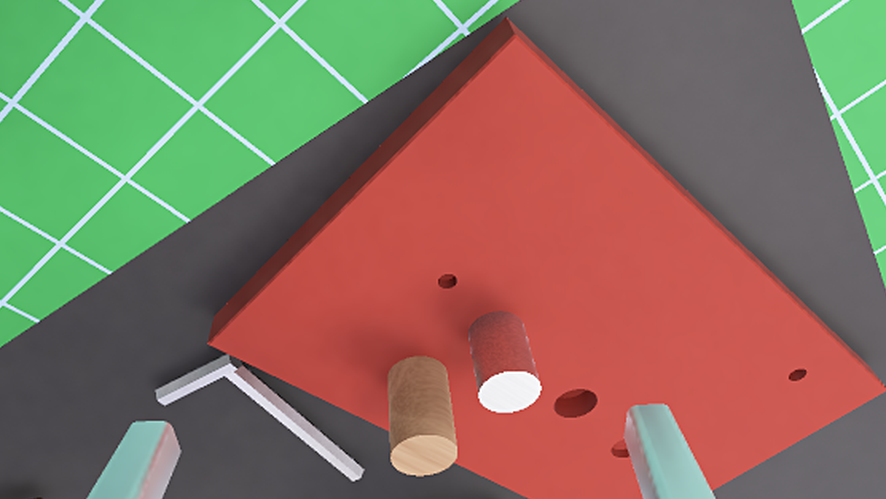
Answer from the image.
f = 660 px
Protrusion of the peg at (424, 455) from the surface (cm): 2.5
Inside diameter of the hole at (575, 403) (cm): 1.3
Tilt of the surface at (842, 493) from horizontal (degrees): 0
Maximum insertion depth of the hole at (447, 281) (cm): 0.3
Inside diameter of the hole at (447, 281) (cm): 0.5
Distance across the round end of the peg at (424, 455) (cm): 1.7
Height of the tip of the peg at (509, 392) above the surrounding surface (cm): 2.0
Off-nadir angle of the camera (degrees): 39
